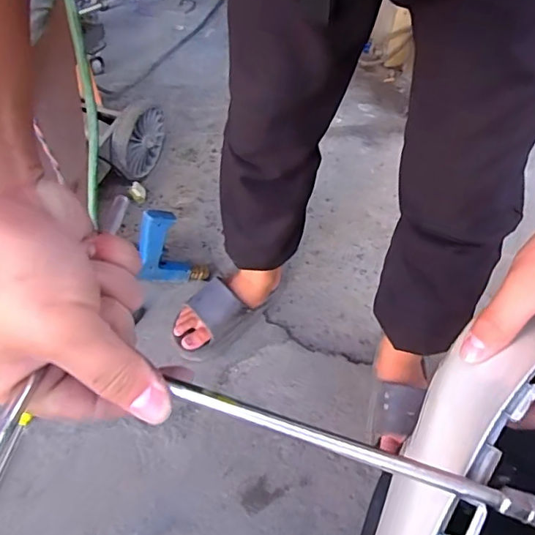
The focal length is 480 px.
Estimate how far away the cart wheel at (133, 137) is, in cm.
118.6
